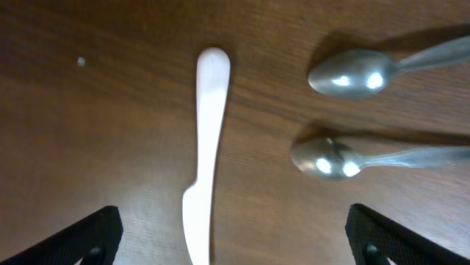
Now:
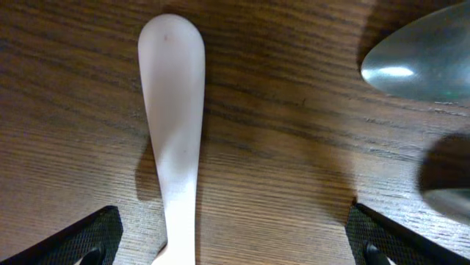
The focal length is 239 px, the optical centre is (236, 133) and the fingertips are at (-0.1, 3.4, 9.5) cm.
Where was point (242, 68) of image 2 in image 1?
[248, 77]
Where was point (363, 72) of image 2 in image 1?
[310, 82]
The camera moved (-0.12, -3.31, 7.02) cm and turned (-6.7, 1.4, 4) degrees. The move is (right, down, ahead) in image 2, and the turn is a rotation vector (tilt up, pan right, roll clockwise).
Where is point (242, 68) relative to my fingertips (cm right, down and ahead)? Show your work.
In image 1: (248, 77)
Lens distortion: small
Without the rotation = (248, 77) rotated by (6.7, -1.4, -4) degrees = (237, 46)
Parallax in y = 46 - 68 = -22 px
Pixels from centre = 46 - 133 = -87 px
Depth = (focal length * move down - pixels from centre * move ahead) / parallax = (239 * (-3.31) - (-87) * 7.02) / (-22) = (-791.09 - (-610.74)) / (-22) = -180.35 / (-22) = 8.2 cm
Right of the camera = (x - centre x) * depth / focal length = (242 - 236) * 8.2 / 239 = 0.2 cm
Down from the camera = (y - centre y) * depth / focal length = (68 - 133) * 8.2 / 239 = -2.2 cm
Offset = (right, down, depth) - fingertips = (0.2, -2.2, 8.2) - (-0.1, 3.4, 9.5) = (0.3, -5.6, -1.3) cm
Between the fingers? no
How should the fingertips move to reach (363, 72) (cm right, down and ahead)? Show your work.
In image 1: (310, 82)
Lens distortion: small
Without the rotation = (310, 82) rotated by (6.7, -1.4, -4) degrees = (301, 47)
Parallax in x = 301 - 363 = -62 px
Pixels from centre = 301 - 236 = 65 px
Depth = (focal length * move right - pixels from centre * move ahead) / parallax = (239 * (-0.12) - 65 * 7.02) / (-62) = (-28.68 - 456.3) / (-62) = -484.98 / (-62) = 7.8 cm
Right of the camera = (x - centre x) * depth / focal length = (363 - 236) * 7.8 / 239 = 4.1 cm
Down from the camera = (y - centre y) * depth / focal length = (72 - 133) * 7.8 / 239 = -2.0 cm
Offset = (right, down, depth) - fingertips = (4.1, -2.0, 7.8) - (-0.1, 3.4, 9.5) = (4.2, -5.4, -1.7) cm
Between the fingers? no
